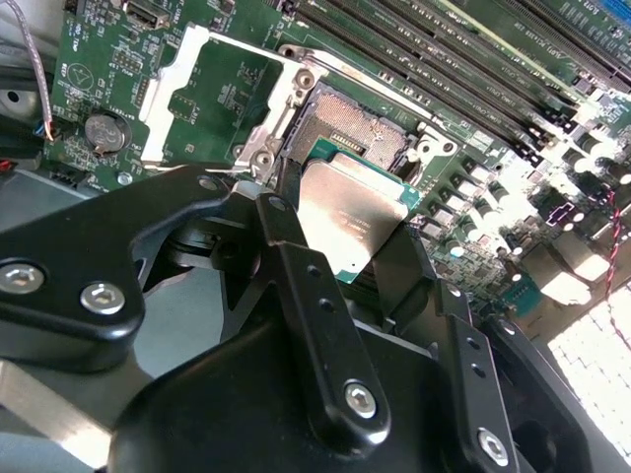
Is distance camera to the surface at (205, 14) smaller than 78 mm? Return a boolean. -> False
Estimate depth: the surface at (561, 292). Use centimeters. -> 22.3 cm.
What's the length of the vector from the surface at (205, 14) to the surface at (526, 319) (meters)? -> 0.256 m.
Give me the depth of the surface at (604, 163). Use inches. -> 8.2 in.
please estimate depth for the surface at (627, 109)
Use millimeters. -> 193 mm.
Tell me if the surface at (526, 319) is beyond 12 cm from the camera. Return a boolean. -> True
